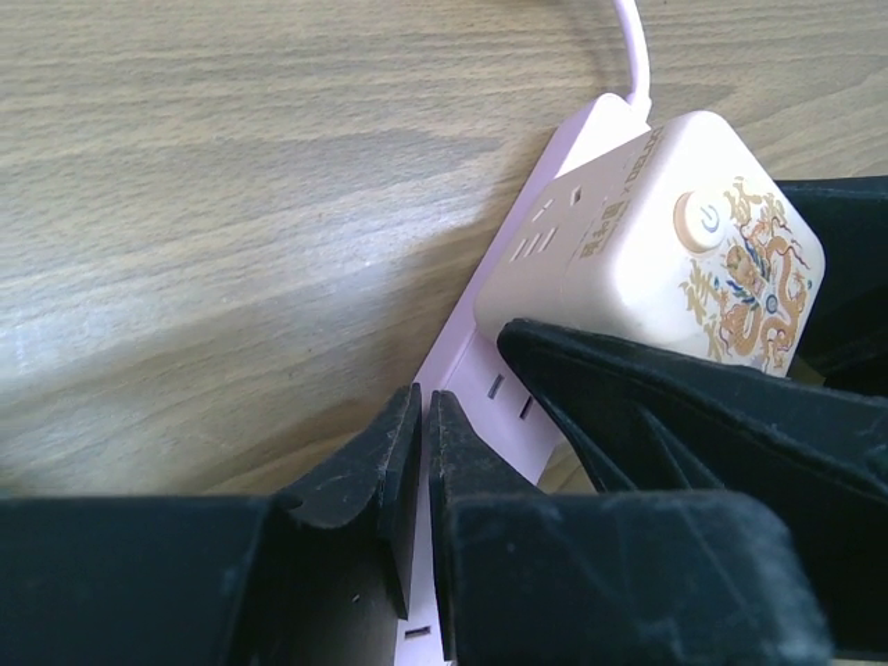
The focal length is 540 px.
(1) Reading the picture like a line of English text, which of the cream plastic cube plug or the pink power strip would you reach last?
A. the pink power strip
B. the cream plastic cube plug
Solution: B
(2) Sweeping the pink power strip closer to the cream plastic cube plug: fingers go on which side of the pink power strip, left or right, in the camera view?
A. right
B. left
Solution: B
